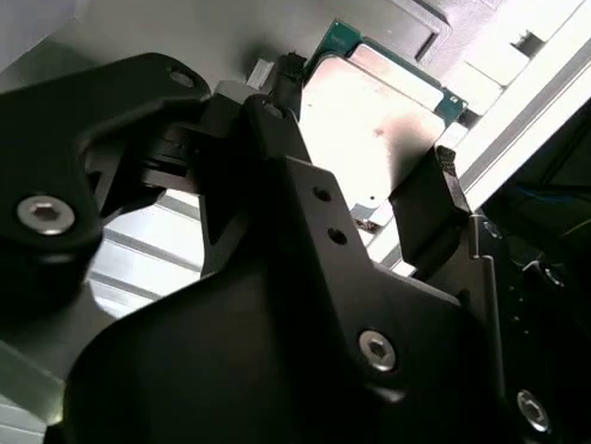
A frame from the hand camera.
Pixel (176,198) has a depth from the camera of 251mm.
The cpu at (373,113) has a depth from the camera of 146mm.
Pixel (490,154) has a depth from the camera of 231mm.
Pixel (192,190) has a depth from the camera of 117mm.
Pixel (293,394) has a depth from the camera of 67mm.
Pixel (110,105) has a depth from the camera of 91mm.
